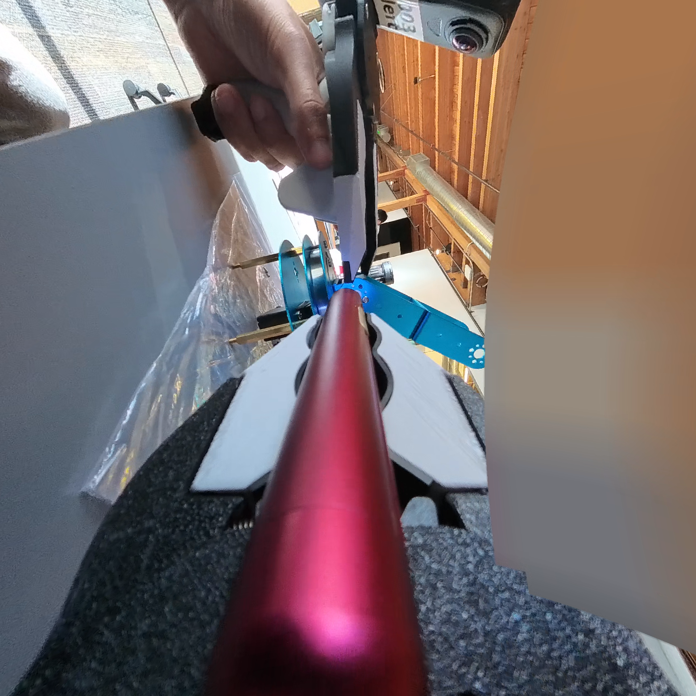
Q1. I'd like to know which is nearer the camera: point x=137, y=270 or point x=389, y=356.
A1. Point x=389, y=356.

Q2. does point x=95, y=57 sit further than 50 centimetres away from the lens
Write 1 for yes and 0 for no.
A2. 1

Q3. Of point x=136, y=81 and point x=307, y=588, which is a longer way from the camera?
A3. Point x=136, y=81.

Q4. Camera-to-point x=95, y=32 range?
A4. Roughly 122.6 centimetres.

Q5. Range to point x=29, y=604?
A5. Roughly 7.1 centimetres.

